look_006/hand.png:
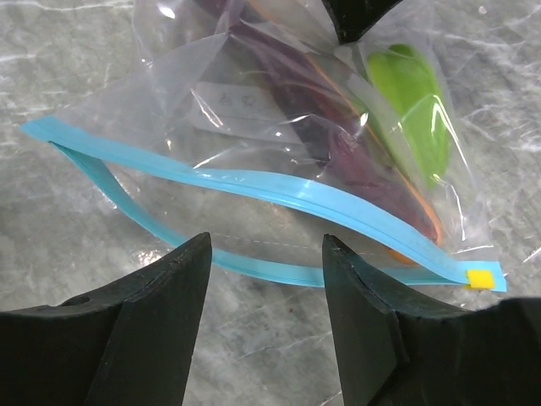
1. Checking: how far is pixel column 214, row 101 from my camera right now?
23.0 cm.
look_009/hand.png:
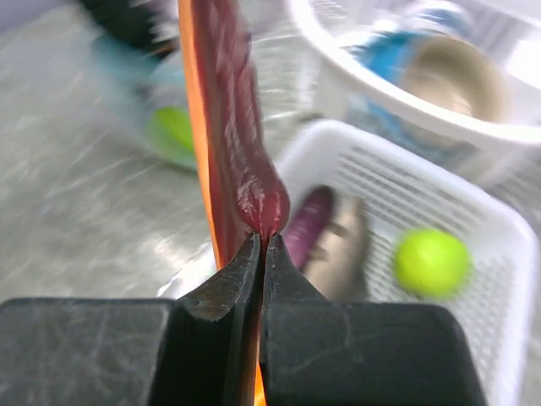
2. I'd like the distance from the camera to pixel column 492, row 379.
27.1 cm.
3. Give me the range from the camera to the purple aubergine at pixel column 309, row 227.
37.9 cm.
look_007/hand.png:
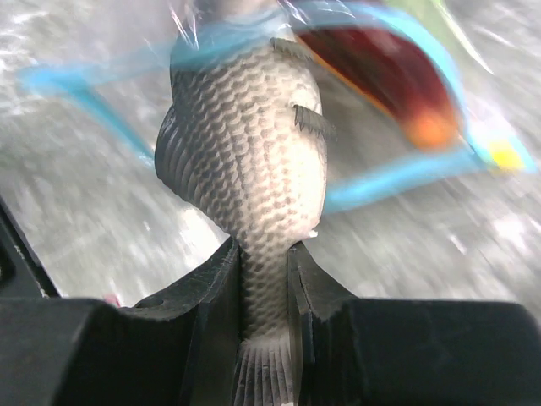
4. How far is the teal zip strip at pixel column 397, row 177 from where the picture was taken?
23.1 cm.
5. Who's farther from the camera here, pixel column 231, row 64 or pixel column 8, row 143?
Pixel column 8, row 143.
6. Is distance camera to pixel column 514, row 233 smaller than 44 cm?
Yes.
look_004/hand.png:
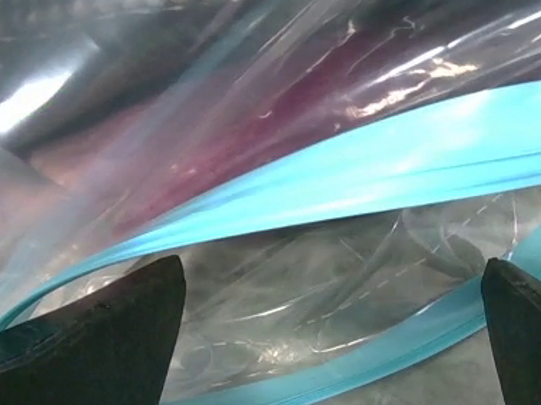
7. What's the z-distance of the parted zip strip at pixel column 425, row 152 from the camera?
12.5 cm.
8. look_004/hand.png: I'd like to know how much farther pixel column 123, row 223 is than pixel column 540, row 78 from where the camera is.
2.4 cm.
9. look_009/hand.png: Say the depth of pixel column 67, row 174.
42.6 cm.
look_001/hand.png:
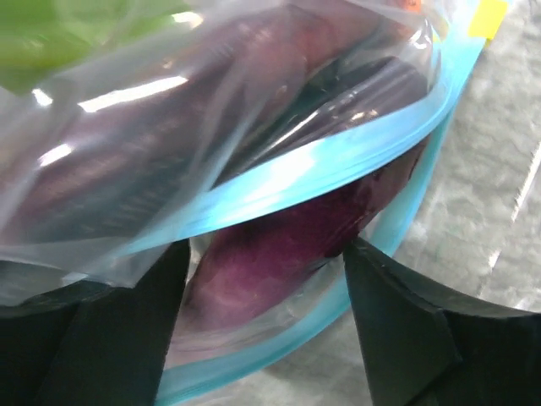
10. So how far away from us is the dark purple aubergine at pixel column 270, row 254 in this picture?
11.8 cm.
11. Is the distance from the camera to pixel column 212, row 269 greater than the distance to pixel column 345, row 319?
No.
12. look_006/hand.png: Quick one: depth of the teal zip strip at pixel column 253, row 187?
13.6 cm.
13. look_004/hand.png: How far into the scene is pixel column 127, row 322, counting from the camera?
12.0 cm.
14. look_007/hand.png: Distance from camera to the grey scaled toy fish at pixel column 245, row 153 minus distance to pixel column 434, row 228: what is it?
-10.7 cm.
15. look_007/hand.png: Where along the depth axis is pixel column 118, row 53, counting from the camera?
24.8 cm.
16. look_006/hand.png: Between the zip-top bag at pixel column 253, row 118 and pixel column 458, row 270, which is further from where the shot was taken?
The zip-top bag at pixel column 253, row 118.
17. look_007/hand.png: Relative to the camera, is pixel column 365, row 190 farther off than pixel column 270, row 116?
Yes.
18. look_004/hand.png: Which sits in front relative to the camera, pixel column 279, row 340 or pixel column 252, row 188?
Pixel column 252, row 188.
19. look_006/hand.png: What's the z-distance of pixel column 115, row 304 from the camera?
7.1 cm.
